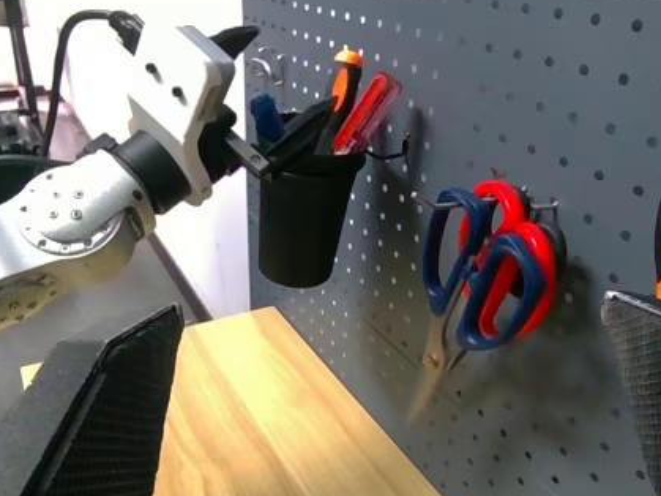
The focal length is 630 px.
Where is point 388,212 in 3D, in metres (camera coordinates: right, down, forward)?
(0.047, -0.029, 0.504)

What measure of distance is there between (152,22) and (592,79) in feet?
0.743

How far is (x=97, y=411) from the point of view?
2.72 inches

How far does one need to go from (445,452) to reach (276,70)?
0.400m

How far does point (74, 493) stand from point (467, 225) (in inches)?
11.98

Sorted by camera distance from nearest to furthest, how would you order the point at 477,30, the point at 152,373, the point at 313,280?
1. the point at 152,373
2. the point at 477,30
3. the point at 313,280

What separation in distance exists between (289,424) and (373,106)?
31.7 centimetres

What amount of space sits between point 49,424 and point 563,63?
32.1 centimetres

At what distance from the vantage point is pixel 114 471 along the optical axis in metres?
0.072

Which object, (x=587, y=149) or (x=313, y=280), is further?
(x=313, y=280)

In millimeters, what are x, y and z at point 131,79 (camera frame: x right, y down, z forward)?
(-110, -93, 347)

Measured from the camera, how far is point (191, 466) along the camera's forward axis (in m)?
0.534

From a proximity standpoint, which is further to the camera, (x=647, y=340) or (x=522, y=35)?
(x=522, y=35)

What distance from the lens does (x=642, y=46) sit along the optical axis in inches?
11.17

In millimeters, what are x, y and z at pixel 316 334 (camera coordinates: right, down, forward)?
(-16, 98, 698)

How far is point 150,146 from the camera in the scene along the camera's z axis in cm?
35.6

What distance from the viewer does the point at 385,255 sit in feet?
1.726

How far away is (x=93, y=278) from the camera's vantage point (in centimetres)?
34.6

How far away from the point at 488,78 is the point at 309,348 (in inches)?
16.38

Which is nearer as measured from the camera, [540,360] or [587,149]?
[587,149]

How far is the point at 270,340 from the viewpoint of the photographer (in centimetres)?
71.5

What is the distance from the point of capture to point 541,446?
401mm

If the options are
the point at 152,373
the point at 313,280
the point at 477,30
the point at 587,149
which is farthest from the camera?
the point at 313,280
